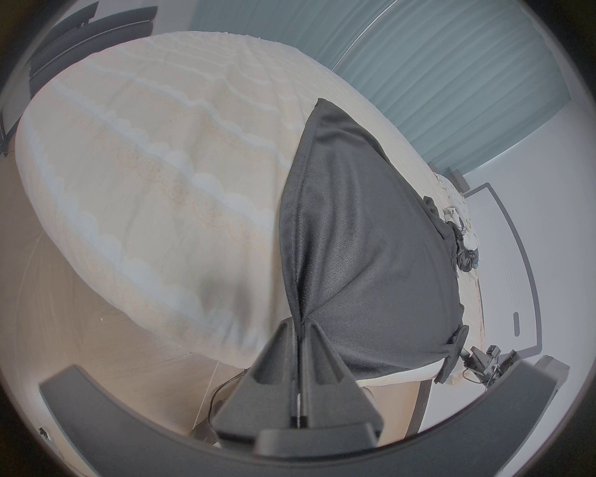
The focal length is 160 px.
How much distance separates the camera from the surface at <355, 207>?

It's about 18.0 centimetres away.

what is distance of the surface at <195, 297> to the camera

About 8.2 centimetres from the camera.

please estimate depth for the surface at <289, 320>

It's 8.3 centimetres away.

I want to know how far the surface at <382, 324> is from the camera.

Its depth is about 14.8 centimetres.

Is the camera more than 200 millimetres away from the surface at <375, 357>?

Nope

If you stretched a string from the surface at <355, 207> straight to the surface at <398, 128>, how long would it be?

168.2 centimetres

